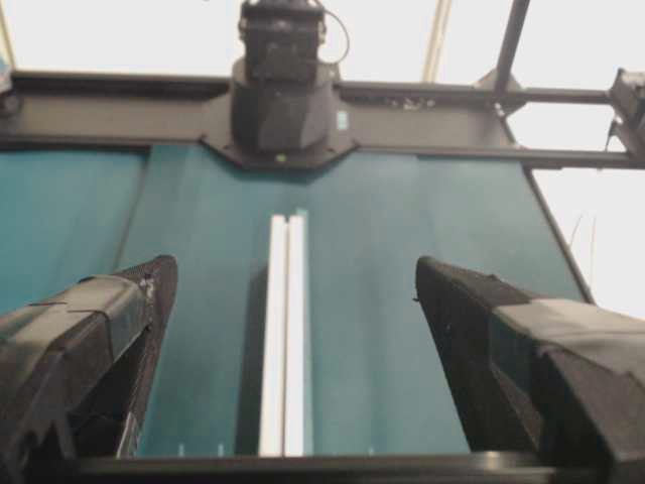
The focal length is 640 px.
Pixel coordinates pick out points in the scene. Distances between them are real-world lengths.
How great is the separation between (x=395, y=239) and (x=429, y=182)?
125 mm

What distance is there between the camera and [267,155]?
0.788 m

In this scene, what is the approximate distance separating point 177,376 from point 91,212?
10.23 inches

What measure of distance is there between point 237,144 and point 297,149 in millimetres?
76

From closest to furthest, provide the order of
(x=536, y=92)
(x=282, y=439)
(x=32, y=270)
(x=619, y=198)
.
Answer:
1. (x=282, y=439)
2. (x=32, y=270)
3. (x=619, y=198)
4. (x=536, y=92)

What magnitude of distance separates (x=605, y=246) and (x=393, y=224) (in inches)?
9.48

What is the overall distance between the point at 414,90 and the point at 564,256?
0.370m

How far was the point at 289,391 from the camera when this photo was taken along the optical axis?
514mm

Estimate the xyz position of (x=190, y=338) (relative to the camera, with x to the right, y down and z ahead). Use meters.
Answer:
(-0.109, 0.091, 0.579)

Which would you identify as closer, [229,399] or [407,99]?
[229,399]

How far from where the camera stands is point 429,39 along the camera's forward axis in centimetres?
129.0

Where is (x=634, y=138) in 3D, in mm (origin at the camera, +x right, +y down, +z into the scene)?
(456, -140, 900)

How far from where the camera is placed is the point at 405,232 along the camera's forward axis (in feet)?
2.325

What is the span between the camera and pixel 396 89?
0.950 metres

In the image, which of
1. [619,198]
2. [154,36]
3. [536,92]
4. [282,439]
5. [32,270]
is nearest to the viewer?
[282,439]

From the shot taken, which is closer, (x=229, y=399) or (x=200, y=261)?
(x=229, y=399)

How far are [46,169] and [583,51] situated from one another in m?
0.982

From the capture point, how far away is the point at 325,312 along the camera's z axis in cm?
61.1

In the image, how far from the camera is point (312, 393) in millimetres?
537

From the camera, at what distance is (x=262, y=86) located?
75.8 cm

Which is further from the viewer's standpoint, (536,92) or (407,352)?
(536,92)

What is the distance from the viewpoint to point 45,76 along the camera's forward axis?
2.945 feet

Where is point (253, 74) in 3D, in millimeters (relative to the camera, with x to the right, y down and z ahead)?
(-69, -196, 768)
